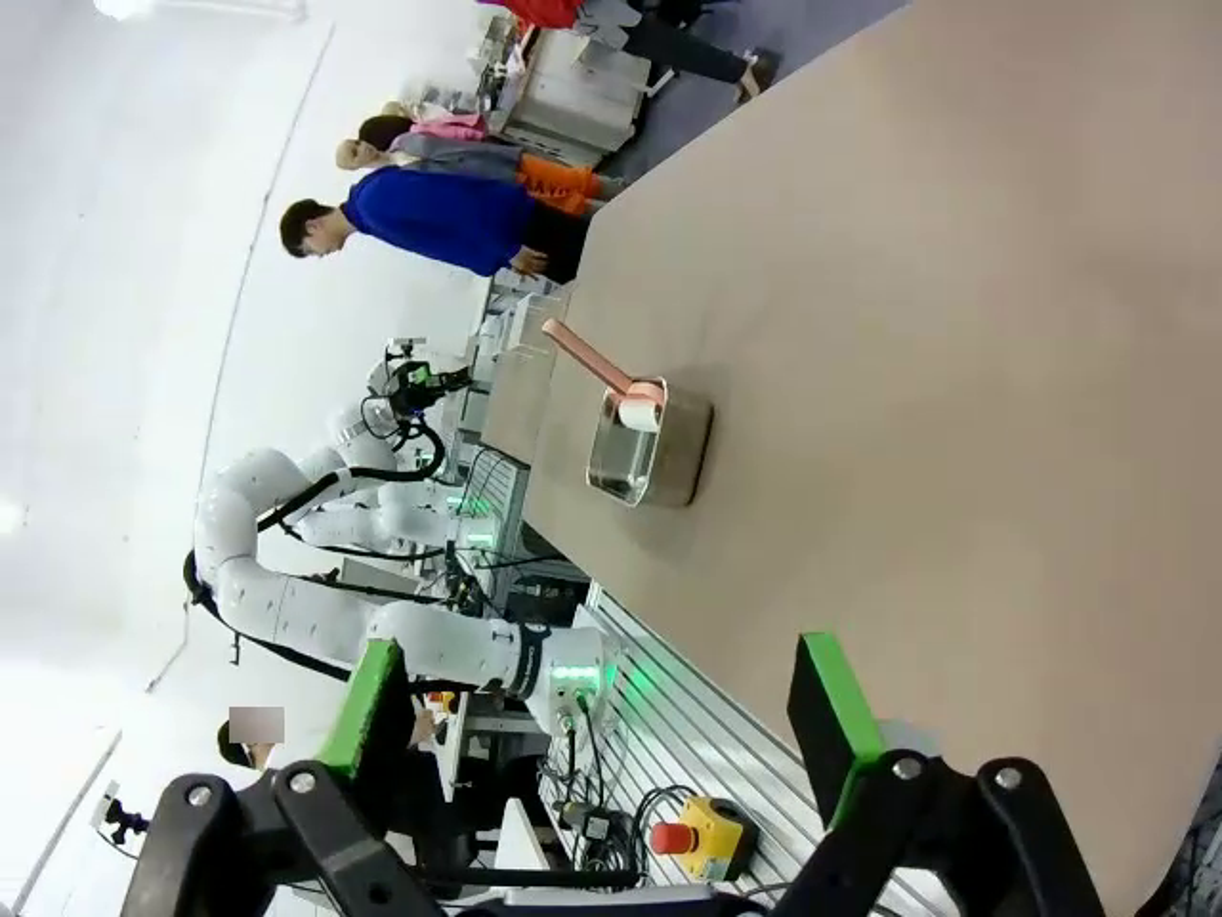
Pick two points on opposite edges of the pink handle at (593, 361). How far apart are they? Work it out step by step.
Physical size ≈ 10.8 cm
Opposite edges: (544, 321), (627, 389)
Apparent size = √((627 - 544)² + (389 - 321)²) = 107 px
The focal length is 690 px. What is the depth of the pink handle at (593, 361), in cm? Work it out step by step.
Depth = focal length · physical size / apparent size = 690 · 10.8 / 107 = 69.6 cm
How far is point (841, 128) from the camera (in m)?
0.537
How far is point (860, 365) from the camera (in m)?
0.469
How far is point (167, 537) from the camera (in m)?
4.159
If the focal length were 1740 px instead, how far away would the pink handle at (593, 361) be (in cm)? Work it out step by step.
Depth = focal length · physical size / apparent size = 1740 · 10.8 / 107 = 175.6 cm
